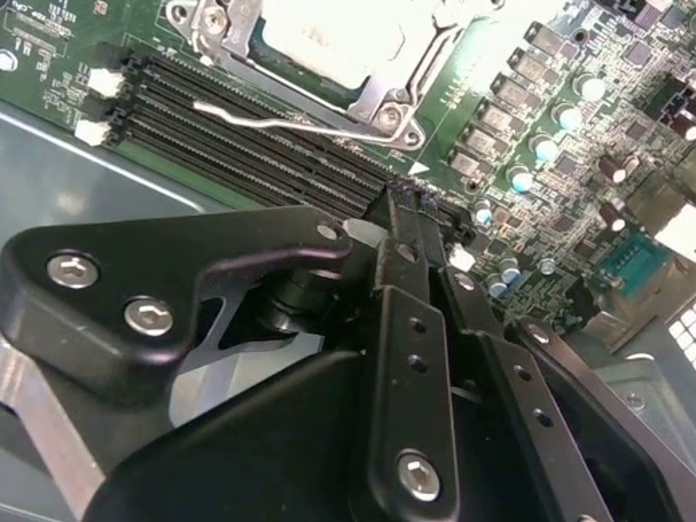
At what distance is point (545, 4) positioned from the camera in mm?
174

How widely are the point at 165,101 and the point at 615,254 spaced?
19.3cm

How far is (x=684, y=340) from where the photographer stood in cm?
19.0

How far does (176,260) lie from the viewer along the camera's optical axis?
8.2 cm

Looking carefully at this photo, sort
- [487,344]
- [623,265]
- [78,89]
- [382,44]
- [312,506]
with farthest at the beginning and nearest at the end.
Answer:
1. [623,265]
2. [78,89]
3. [382,44]
4. [487,344]
5. [312,506]

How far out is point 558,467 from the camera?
0.073 metres

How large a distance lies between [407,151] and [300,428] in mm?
153

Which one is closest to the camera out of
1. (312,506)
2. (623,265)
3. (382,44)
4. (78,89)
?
(312,506)

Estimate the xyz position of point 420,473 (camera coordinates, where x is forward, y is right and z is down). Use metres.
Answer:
(0.064, 0.009, 0.025)

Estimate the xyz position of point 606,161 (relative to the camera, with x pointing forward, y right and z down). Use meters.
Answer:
(0.199, 0.100, -0.038)

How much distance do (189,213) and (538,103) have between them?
0.141m

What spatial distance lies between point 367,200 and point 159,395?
15.3cm

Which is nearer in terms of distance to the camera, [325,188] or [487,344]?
[487,344]

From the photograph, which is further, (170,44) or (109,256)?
(170,44)

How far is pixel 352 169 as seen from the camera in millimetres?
209

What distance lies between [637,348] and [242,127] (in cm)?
17.8

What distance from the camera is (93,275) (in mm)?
72

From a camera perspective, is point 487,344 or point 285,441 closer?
point 285,441

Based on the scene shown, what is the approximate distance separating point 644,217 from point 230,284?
0.561 ft

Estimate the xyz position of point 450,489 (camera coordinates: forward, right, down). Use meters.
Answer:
(0.064, 0.012, 0.027)

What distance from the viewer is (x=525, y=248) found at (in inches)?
8.90

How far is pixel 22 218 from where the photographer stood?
0.748 feet

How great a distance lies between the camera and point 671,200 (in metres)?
0.188
